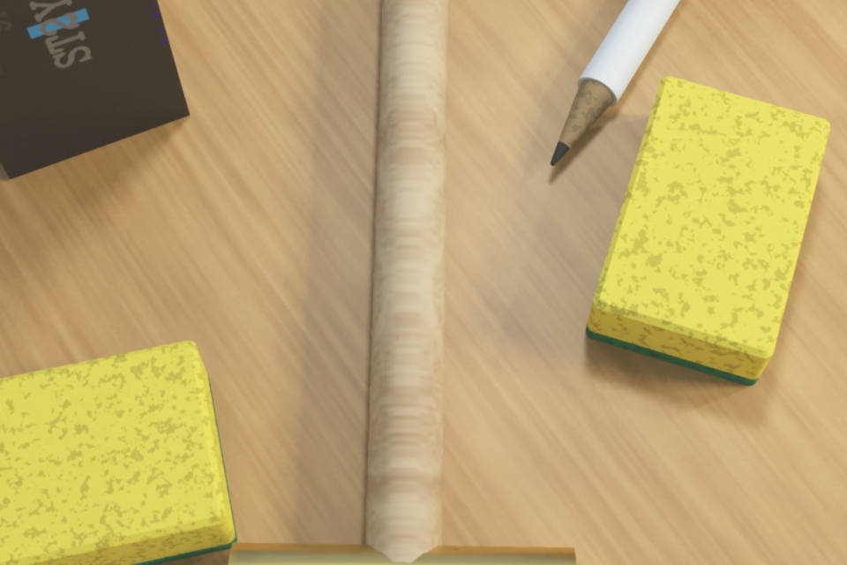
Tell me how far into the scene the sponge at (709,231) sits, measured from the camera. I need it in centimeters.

It's about 52.1cm away.

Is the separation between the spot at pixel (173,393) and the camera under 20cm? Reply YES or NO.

NO.

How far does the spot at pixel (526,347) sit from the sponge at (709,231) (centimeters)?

About 7.6cm.

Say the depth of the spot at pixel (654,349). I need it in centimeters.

It's 52.7cm away.

